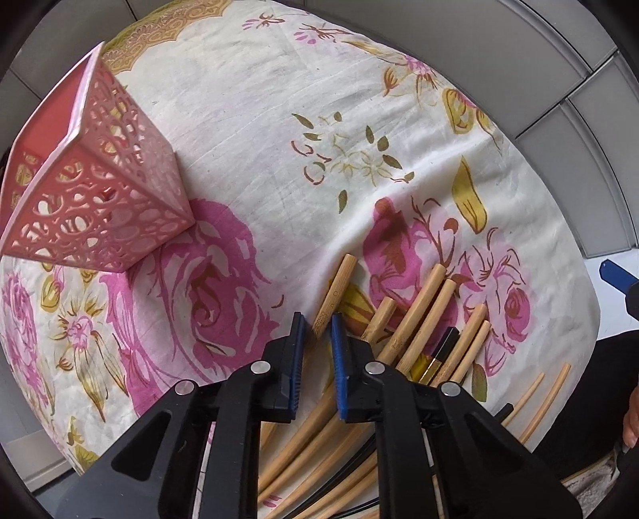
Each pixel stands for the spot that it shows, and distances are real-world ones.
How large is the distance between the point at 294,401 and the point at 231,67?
23.3 centimetres

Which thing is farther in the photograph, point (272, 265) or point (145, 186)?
point (272, 265)

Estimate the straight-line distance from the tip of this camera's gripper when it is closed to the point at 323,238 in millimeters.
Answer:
47

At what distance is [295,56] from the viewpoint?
15.3 cm

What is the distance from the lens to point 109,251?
0.09 metres

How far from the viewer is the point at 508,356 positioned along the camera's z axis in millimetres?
127

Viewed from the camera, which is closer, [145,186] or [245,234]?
[145,186]

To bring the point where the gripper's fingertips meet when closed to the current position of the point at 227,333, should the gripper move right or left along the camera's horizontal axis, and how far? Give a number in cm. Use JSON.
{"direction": "left", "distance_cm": 5.1}

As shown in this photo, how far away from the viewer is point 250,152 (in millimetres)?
140

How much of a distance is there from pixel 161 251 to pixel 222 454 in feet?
0.41

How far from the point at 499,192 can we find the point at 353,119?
11.8 centimetres

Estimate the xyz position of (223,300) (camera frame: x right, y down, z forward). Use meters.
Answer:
(-0.054, 0.022, 0.128)

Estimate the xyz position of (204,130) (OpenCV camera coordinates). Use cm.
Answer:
(-8.1, -9.2, 14.2)

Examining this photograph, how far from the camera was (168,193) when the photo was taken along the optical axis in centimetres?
10.5

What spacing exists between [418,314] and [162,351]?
15.3cm

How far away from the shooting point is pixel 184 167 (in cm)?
13.8

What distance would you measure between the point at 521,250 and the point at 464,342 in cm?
8.5

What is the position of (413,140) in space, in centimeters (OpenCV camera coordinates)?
(6.3, -8.2, 14.4)

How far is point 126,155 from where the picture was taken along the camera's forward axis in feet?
0.22

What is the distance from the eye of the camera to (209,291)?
0.423 ft

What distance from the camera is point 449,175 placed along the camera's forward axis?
0.14 m

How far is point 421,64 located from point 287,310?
238 millimetres

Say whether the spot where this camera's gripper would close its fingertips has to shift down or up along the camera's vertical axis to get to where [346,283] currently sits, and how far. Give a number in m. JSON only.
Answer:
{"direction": "up", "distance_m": 0.023}

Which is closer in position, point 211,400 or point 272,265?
point 211,400

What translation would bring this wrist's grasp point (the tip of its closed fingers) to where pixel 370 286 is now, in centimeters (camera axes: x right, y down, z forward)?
(2.8, -2.1, 0.1)
